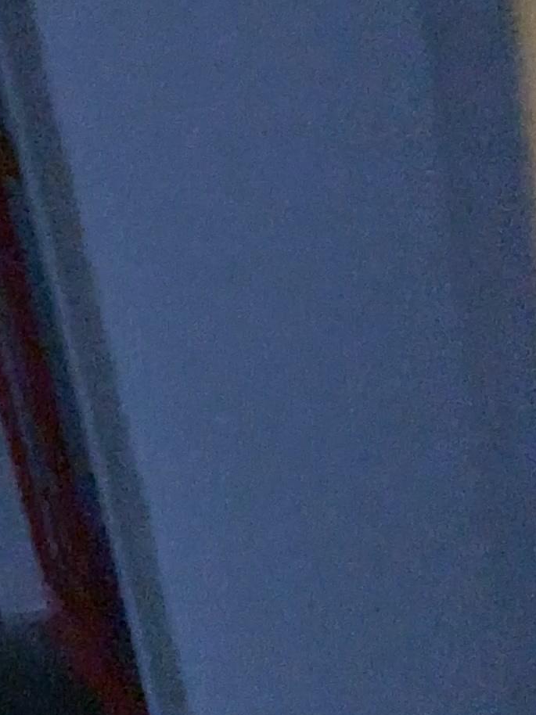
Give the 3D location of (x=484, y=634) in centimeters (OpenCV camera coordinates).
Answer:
(12, 15, 70)

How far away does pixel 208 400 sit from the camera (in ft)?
3.43

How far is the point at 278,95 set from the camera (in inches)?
29.1

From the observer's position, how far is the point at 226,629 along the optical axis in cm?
122

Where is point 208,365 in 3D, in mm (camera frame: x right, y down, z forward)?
(-48, 6, 1019)

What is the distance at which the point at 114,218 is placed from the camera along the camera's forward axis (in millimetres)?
1132

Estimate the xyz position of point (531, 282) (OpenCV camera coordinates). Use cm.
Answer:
(10, -3, 50)

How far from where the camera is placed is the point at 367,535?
2.69 feet

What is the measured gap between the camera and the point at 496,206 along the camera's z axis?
500mm

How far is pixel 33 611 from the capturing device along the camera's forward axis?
2723mm

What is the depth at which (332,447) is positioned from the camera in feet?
2.72

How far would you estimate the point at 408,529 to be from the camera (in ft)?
2.50
